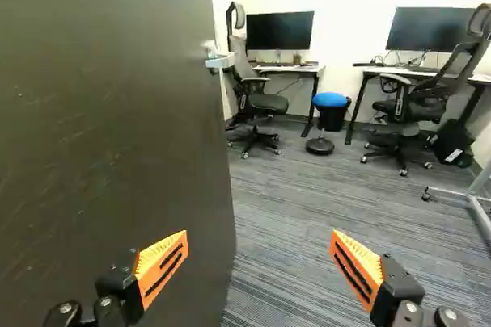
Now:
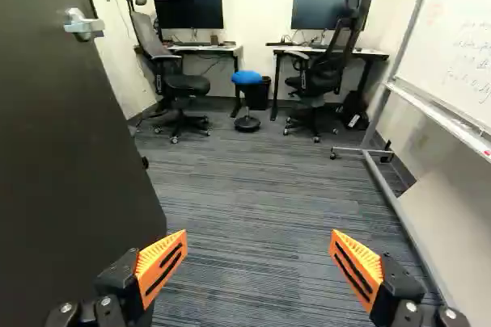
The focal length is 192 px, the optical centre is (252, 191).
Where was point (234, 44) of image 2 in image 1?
[316, 64]
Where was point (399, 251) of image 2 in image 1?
out of view
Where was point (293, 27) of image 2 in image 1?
[388, 47]
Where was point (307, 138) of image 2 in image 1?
[391, 170]
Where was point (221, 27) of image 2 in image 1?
[306, 48]
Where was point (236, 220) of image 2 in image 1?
[306, 257]
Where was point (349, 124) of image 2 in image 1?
[447, 159]
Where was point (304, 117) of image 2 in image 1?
[388, 145]
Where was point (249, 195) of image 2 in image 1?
[321, 230]
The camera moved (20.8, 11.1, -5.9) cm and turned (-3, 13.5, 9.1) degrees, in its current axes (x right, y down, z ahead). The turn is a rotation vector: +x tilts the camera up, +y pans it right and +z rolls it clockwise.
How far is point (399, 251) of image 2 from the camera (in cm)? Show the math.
In image 1: out of view, so can't triangulate
Estimated depth ≈ 112.1 cm
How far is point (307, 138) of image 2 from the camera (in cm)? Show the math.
In image 1: (391, 170)
Lens distortion: small
Corrected for the turn = (391, 170) rotated by (3, -13.5, -9.1) degrees = (327, 147)
Parallax in x = 327 - 307 = 20 px
Pixels from centre = 327 - 252 = 75 px
Depth = (focal length × move right - pixels from centre × move ahead) / parallax = (192 × 20.8 - 75 × (-5.9)) / 20 = (3993.6 - (-442.5)) / 20 = 4436.1 / 20 = 221.8 cm
